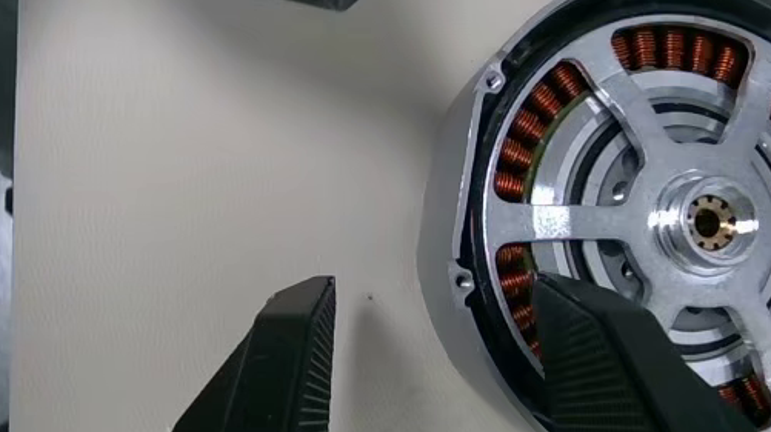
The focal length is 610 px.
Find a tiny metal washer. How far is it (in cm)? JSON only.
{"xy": [708, 214], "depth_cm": 11.5}
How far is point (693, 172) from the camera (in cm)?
11.2
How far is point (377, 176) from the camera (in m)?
0.13
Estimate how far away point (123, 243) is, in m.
0.13
